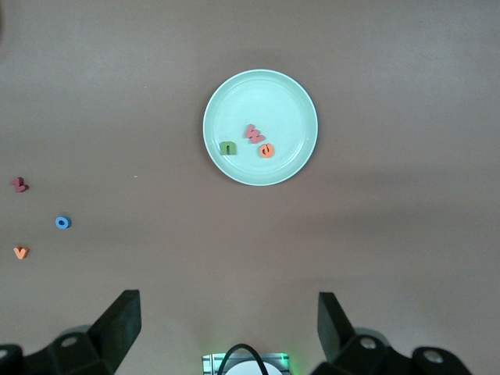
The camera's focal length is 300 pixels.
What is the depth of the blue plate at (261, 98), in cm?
51.2
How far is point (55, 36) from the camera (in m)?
0.50
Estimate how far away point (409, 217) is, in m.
0.59
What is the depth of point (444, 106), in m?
0.54
